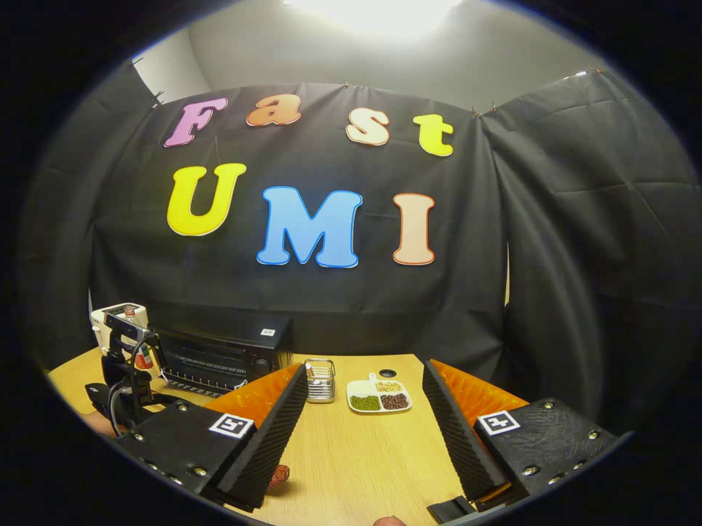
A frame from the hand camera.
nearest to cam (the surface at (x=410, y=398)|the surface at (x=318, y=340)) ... the surface at (x=410, y=398)
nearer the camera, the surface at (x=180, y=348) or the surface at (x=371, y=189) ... the surface at (x=180, y=348)
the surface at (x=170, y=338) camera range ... 16 inches
